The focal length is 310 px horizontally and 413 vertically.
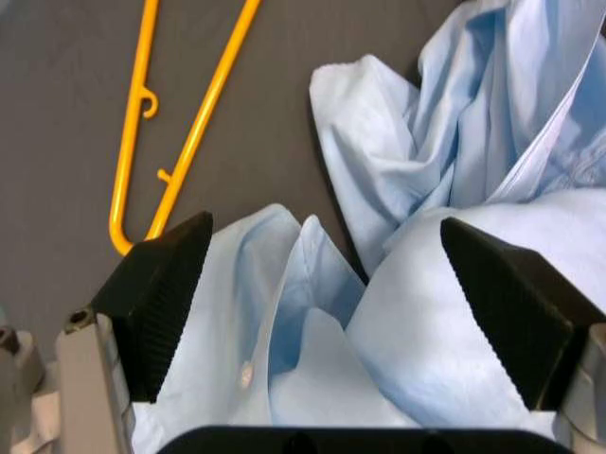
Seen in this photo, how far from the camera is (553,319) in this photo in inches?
2.97

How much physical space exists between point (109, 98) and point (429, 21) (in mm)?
328

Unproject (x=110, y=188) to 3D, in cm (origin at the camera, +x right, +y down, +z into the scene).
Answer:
(-19.6, -3.1, 31.6)

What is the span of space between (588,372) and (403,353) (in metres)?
0.098

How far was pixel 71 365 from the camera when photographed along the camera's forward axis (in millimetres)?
65

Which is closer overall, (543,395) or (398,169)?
(543,395)

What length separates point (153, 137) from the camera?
1.001ft

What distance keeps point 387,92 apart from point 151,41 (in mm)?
237

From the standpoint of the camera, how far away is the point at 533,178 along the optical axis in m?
0.188

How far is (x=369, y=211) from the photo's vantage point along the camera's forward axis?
0.807ft

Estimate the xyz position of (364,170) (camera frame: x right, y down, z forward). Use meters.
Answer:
(0.049, -0.034, 0.236)

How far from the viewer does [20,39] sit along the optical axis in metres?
0.339

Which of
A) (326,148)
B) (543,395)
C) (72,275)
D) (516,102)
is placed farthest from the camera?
(72,275)

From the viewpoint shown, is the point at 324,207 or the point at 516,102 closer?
the point at 516,102

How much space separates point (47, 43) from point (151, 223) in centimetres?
20.2

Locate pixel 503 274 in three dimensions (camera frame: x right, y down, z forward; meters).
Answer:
(0.061, 0.010, 0.092)

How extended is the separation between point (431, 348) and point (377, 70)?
0.180 meters

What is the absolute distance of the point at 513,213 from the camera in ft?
0.547

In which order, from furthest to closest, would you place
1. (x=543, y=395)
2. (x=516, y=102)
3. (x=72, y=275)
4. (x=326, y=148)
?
1. (x=72, y=275)
2. (x=326, y=148)
3. (x=516, y=102)
4. (x=543, y=395)

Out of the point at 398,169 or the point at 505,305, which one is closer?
the point at 505,305

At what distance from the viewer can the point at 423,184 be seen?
225mm

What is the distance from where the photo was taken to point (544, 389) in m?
0.079

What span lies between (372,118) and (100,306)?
220 millimetres
